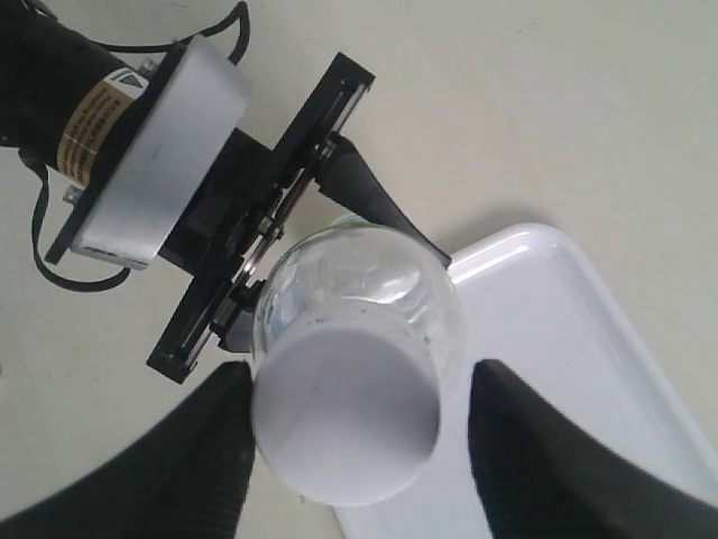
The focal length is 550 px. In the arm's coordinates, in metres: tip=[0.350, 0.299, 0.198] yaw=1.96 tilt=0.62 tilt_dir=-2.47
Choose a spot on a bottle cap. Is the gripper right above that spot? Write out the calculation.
Bottle cap: pixel (346, 417)
Spot straight below the gripper: (364, 404)
Offset right in the picture: about 0.001 m
Offset up in the picture: about -0.001 m
Picture right, in the arm's axes = (cos(yaw), sin(yaw)) = (cos(1.96), sin(1.96)) = (-0.379, 0.925)
Picture up, in the arm's axes = (-sin(yaw), cos(yaw)) = (-0.925, -0.379)
Move = offset right * picture right + offset up * picture up = 0.001 * (-0.379, 0.925) + (-0.001) * (-0.925, -0.379) = (0.001, 0.001) m
Target = tip + move = (0.350, 0.299) + (0.001, 0.001) = (0.351, 0.300) m
Length of the move = sqrt(0.001^2 + 0.001^2) = 0.001 m
Lined up (within 0.02 m)? 0.001 < 0.02, so yes
